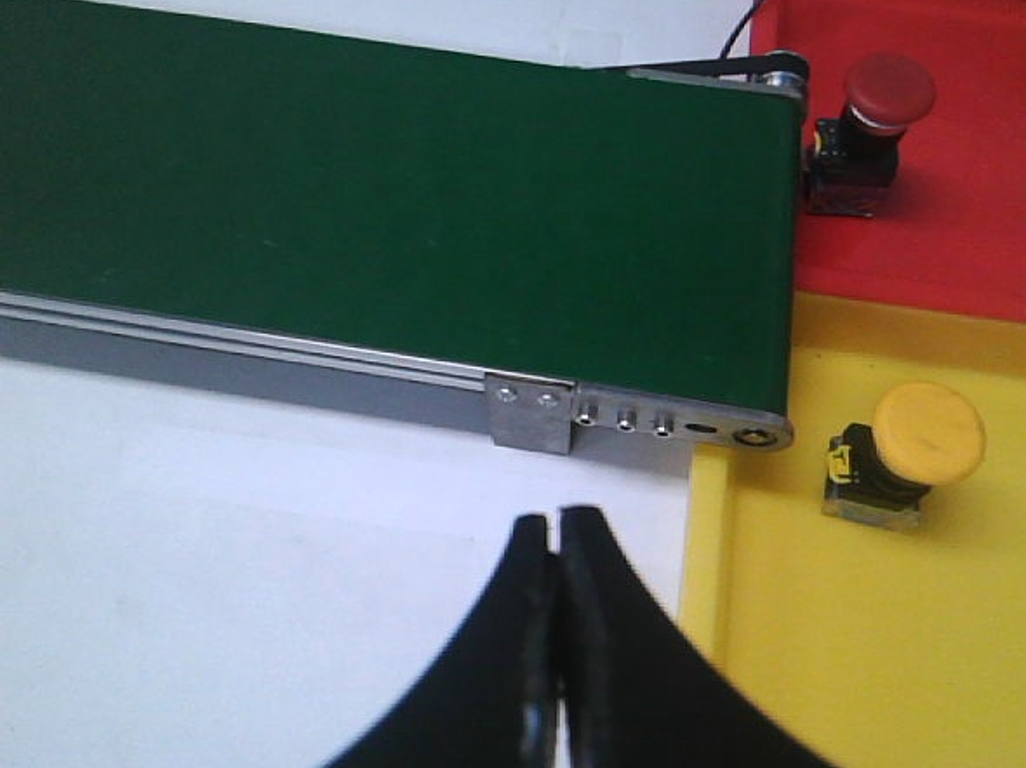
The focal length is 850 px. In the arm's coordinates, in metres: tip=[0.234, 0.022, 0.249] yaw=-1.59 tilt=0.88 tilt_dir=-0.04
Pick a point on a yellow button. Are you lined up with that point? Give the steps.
Yellow button: pixel (929, 433)
Where the gripper would land if lowered vertically: (565, 743)
Offset right in the picture ≈ 0.126 m
Offset up in the picture ≈ 0.088 m
Picture right, in the arm's axes = (cos(yaw), sin(yaw)) = (cos(-1.59), sin(-1.59)) = (-0.019, -1.000)
Picture up, in the arm's axes = (-sin(yaw), cos(yaw)) = (1.000, -0.019)
Move = offset right · picture right + offset up · picture up = 0.126 · (-0.019, -1.000) + 0.088 · (1.000, -0.019) = (0.086, -0.128) m
Goal = tip + move = (0.234, 0.022) + (0.086, -0.128) = (0.320, -0.106) m
Length of the move = √(0.086² + (-0.128)²) = 0.154 m
Lined up (within 0.02 m)? 0.154 ≥ 0.02, so no
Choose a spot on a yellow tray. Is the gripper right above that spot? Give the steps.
Yellow tray: pixel (941, 650)
Where the gripper would land if lowered vertically: (565, 743)
Offset right in the picture ≈ 0.145 m
Offset up in the picture ≈ 0.031 m
Picture right, in the arm's axes = (cos(yaw), sin(yaw)) = (cos(-1.59), sin(-1.59)) = (-0.019, -1.000)
Picture up, in the arm's axes = (-sin(yaw), cos(yaw)) = (1.000, -0.019)
Move = offset right · picture right + offset up · picture up = 0.145 · (-0.019, -1.000) + 0.031 · (1.000, -0.019) = (0.028, -0.146) m
Goal = tip + move = (0.234, 0.022) + (0.028, -0.146) = (0.262, -0.124) m
Length of the move = √(0.028² + (-0.146)²) = 0.149 m
Lined up (within 0.02 m)? 0.149 ≥ 0.02, so no
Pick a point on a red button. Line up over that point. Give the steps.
Red button: pixel (891, 87)
Where the gripper would land if lowered vertically: (565, 743)
Offset right in the picture ≈ 0.142 m
Offset up in the picture ≈ 0.242 m
Picture right, in the arm's axes = (cos(yaw), sin(yaw)) = (cos(-1.59), sin(-1.59)) = (-0.019, -1.000)
Picture up, in the arm's axes = (-sin(yaw), cos(yaw)) = (1.000, -0.019)
Move = offset right · picture right + offset up · picture up = 0.142 · (-0.019, -1.000) + 0.242 · (1.000, -0.019) = (0.239, -0.147) m
Goal = tip + move = (0.234, 0.022) + (0.239, -0.147) = (0.473, -0.125) m
Length of the move = √(0.239² + (-0.147)²) = 0.281 m
Already lined up (within 0.02 m)? 0.281 ≥ 0.02, so no
